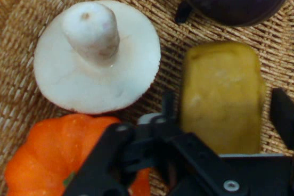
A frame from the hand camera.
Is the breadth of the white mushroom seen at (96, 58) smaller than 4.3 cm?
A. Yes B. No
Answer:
B
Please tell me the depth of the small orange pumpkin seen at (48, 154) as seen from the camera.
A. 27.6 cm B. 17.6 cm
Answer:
B
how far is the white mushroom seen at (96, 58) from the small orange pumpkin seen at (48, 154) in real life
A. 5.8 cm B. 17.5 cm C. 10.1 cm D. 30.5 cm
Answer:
A
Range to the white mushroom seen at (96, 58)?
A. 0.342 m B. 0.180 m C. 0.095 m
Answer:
B
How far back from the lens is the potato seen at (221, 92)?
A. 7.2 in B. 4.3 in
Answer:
A
